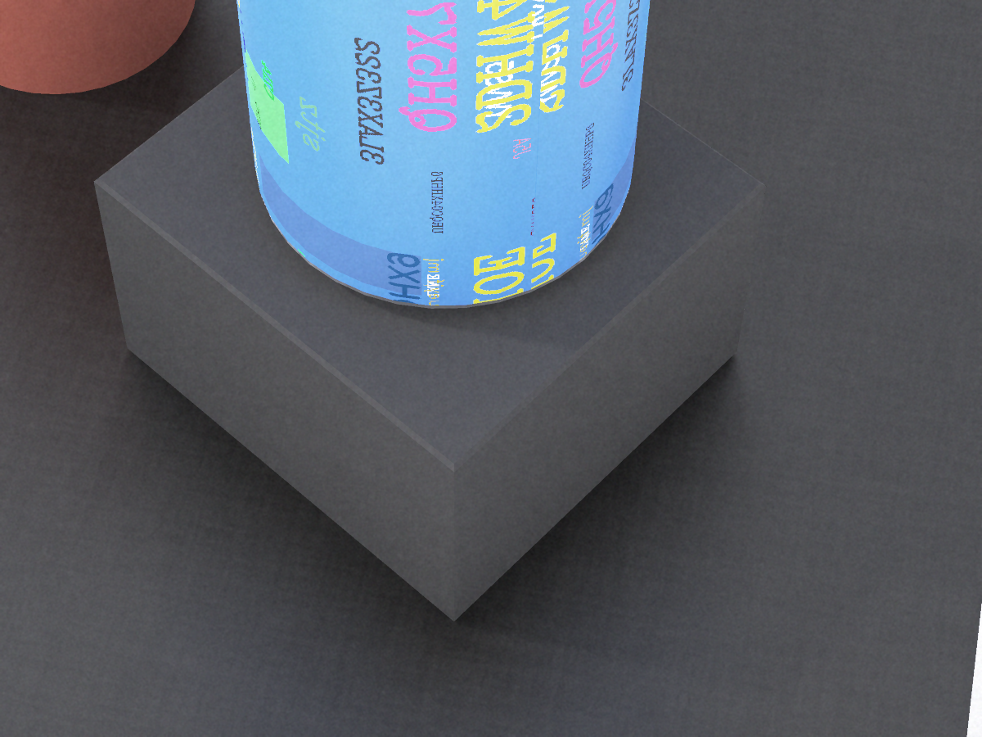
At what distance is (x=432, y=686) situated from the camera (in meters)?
0.433

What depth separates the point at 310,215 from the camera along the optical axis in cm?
39.9

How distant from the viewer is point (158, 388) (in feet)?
1.532

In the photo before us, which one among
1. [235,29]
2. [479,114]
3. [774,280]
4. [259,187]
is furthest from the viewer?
[235,29]

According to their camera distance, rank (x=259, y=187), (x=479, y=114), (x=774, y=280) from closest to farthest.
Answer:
(x=479, y=114) < (x=259, y=187) < (x=774, y=280)

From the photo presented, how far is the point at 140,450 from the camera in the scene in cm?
45.9

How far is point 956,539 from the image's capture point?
451 mm

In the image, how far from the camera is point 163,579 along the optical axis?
44.4cm

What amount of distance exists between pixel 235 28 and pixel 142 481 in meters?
0.113

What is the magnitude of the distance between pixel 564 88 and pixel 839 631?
12.7cm

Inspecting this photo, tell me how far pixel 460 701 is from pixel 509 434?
0.056 metres

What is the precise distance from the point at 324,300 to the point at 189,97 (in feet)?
0.360

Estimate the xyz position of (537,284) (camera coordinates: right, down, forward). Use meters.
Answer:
(0.008, -0.014, 0.408)

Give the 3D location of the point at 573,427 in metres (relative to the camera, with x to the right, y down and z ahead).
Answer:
(0.014, 0.010, 0.426)

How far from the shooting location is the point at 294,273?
1.364 ft

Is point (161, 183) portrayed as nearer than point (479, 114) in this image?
No

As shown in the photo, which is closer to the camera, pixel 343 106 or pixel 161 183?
pixel 343 106

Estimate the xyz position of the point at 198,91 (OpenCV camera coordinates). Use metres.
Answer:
(-0.061, -0.058, 0.507)

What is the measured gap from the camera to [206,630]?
43.9 cm

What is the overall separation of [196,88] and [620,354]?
0.132 meters

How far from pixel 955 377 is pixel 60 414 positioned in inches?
6.79

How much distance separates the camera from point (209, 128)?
17.04 inches

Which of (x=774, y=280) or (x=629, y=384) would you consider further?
(x=774, y=280)
